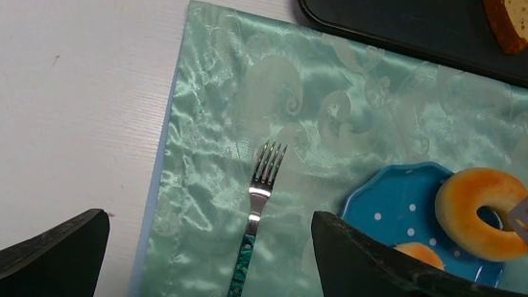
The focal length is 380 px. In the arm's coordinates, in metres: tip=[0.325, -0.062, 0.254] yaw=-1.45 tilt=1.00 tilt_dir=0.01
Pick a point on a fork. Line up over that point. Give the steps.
Fork: at (240, 273)
Spot straight below the gripper: (180, 217)
Offset right in the picture ≈ 0.061 m
Offset up in the picture ≈ -0.056 m
Picture right, in the arm's axes = (cos(yaw), sin(yaw)) = (cos(-1.45), sin(-1.45)) = (0.121, -0.993)
Picture up, in the arm's axes = (-sin(yaw), cos(yaw)) = (0.993, 0.121)
Move = offset right × picture right + offset up × picture up = 0.061 × (0.121, -0.993) + (-0.056) × (0.993, 0.121) = (-0.048, -0.067) m
Target = tip + move = (0.325, -0.062) + (-0.048, -0.067) = (0.277, -0.129) m
Distance to move = √((-0.048)² + (-0.067)²) = 0.082 m
Lined up to begin with (within 0.02 m)? 0.082 ≥ 0.02, so no
